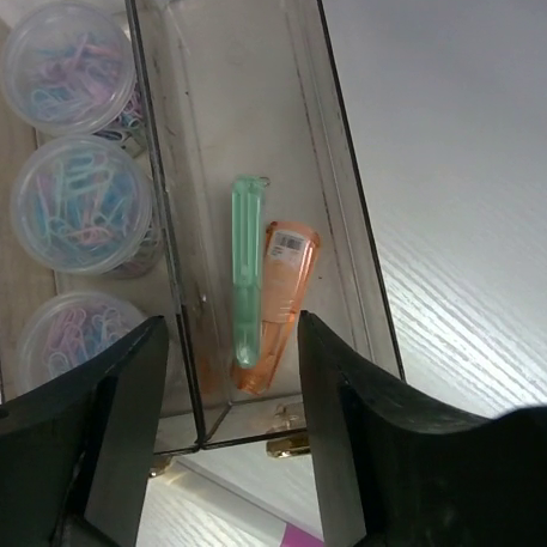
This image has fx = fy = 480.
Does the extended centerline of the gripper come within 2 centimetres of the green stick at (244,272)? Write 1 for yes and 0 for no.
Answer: 0
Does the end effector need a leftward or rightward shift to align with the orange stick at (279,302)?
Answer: From what I can see, right.
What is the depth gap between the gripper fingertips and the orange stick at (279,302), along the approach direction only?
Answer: The orange stick at (279,302): 4.8 centimetres.
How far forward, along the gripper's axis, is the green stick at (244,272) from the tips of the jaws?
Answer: 4.7 centimetres forward.
